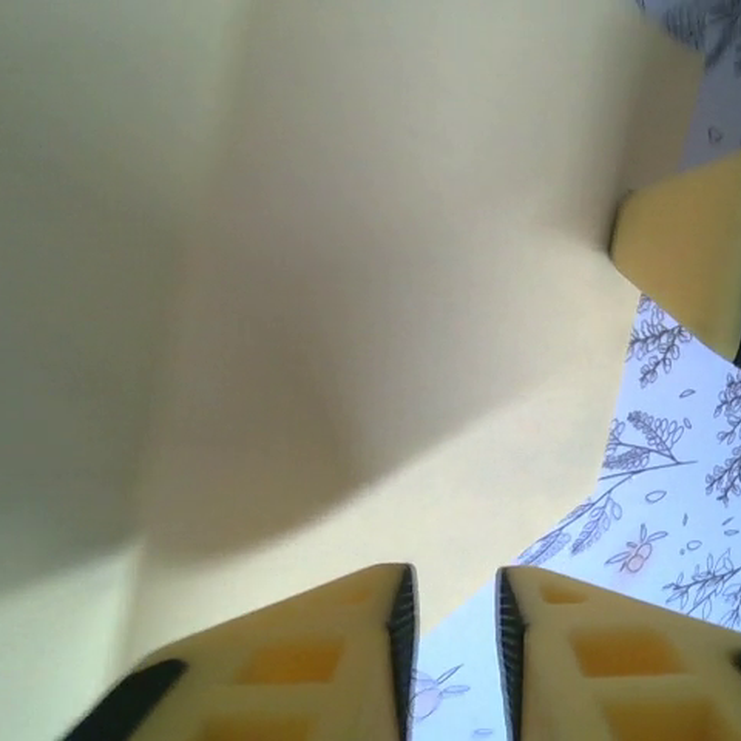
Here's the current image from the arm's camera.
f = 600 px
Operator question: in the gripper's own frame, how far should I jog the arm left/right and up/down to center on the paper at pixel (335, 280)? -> left 2.2 centimetres and up 4.0 centimetres
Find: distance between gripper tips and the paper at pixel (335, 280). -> 5.7 centimetres
